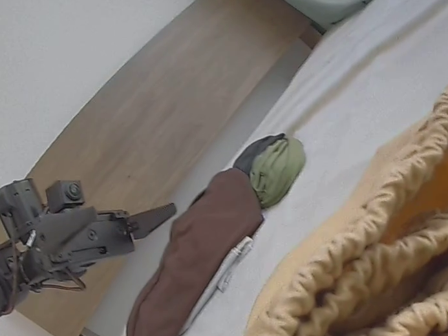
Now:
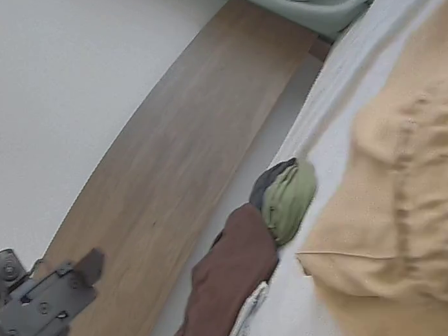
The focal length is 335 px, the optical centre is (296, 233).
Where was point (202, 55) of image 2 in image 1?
[198, 20]
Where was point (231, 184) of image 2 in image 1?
[207, 151]
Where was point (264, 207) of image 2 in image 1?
[252, 172]
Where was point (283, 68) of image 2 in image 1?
[273, 47]
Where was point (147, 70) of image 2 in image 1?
[141, 26]
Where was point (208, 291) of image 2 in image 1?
[190, 242]
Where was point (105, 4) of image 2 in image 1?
out of view
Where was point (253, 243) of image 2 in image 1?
[238, 202]
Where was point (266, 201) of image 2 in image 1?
[256, 167]
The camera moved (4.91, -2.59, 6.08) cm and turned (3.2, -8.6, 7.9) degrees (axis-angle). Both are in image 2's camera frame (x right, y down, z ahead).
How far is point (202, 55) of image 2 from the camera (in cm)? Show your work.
Match in image 1: (198, 20)
Lens distortion: too large to triangulate
Estimated depth ≈ 109.2 cm
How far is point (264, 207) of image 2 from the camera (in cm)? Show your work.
Match in image 1: (252, 172)
Lens distortion: small
Corrected for the turn = (252, 172) rotated by (-3.2, 8.6, -7.9) degrees = (296, 195)
Parallax in x = 296 − 264 = 32 px
Pixels from centre = 296 − 296 = 0 px
Depth = (focal length × move right − pixels from centre × move ahead) / parallax = (335 × 4.91 − 0 × 6.08) / 32 = (1644.85 − 0) / 32 = 1644.85 / 32 = 51.4 cm
